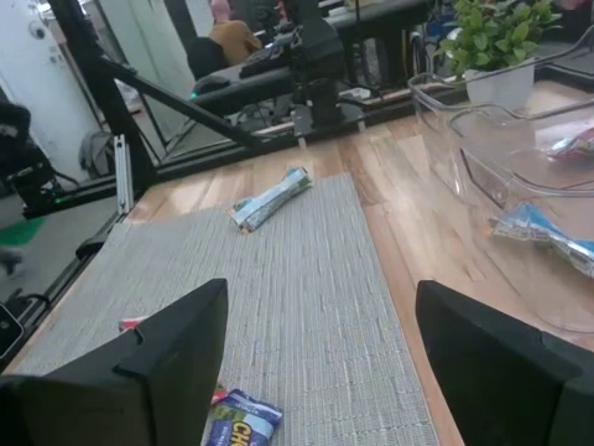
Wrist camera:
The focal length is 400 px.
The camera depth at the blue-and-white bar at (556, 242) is 29.7 cm.
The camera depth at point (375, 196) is 48.3 cm.
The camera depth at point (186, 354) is 7.2 cm.
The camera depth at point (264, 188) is 59.8 cm.
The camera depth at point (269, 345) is 31.6 cm.
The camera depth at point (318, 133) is 70.7 cm.
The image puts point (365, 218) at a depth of 44.4 cm.
